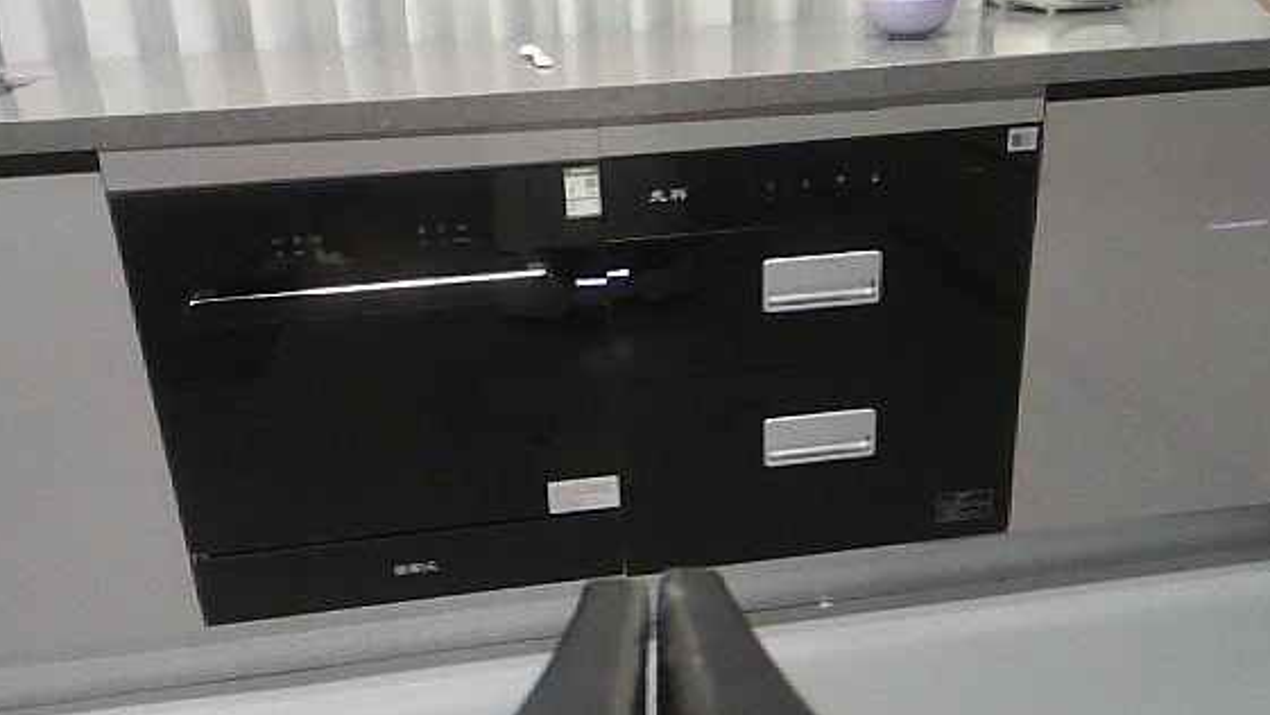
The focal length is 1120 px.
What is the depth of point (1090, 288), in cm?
156.1
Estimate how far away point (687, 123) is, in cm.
139.0
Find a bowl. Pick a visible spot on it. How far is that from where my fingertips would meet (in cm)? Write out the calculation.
Where the fingertips would meet: at (646, 645), depth ≈ 12.0 cm
Bowl: at (899, 12), depth ≈ 158.4 cm
Ahead = object depth - fingertip depth = 158.4 - 12.0 = 146.4 cm
Right of the fingertips ≈ 35.9 cm
Down from the fingertips ≈ -52.6 cm
Straight-line distance = √(ahead² + right² + down²) = √(146.4² + 35.9² + (-52.6)²) = 159.7 cm
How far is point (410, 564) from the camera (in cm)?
156.5
